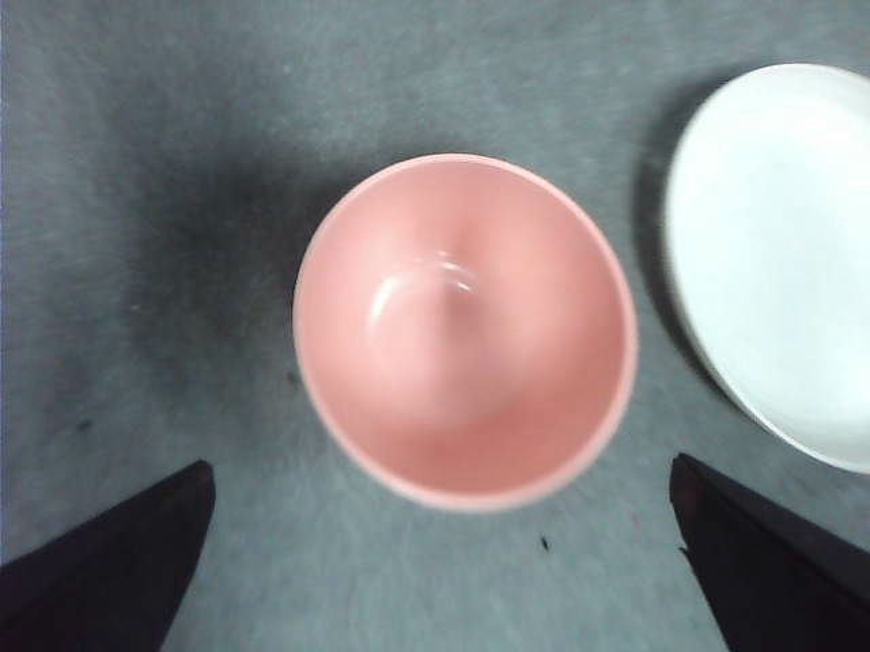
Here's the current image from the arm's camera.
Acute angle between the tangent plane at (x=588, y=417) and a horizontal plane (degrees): 64°
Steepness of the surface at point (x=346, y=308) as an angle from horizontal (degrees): 59°
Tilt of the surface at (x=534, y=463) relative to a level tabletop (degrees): 65°
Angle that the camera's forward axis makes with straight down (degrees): 18°
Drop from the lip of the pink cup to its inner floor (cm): 5.0 centimetres
